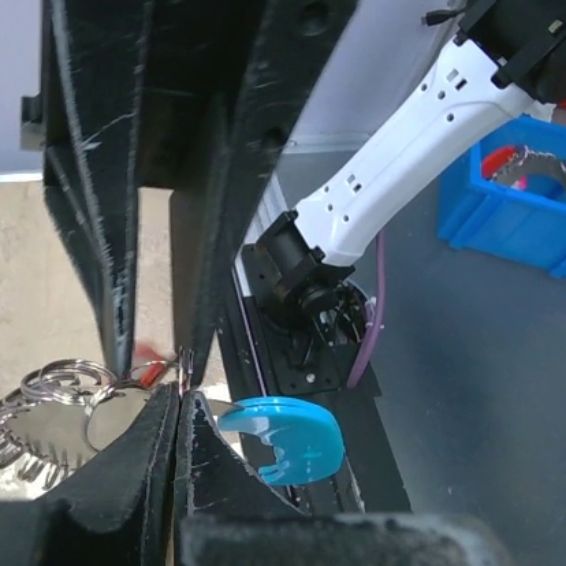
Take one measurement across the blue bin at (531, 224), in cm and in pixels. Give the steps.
True span ≈ 18.3 cm
Edge pixels: (528, 264), (564, 127)
Span in the image = √((564 - 528)² + (264 - 127)²) = 142 px
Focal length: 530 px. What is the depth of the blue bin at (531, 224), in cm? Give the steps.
Distance = focal length · true span / span in the image = 530 · 18.3 / 142 = 68.3 cm
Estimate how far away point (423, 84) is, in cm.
40.6
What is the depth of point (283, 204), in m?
0.71
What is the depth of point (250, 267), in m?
0.64
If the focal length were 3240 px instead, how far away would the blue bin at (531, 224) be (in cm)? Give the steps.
Distance = focal length · true span / span in the image = 3240 · 18.3 / 142 = 417.5 cm
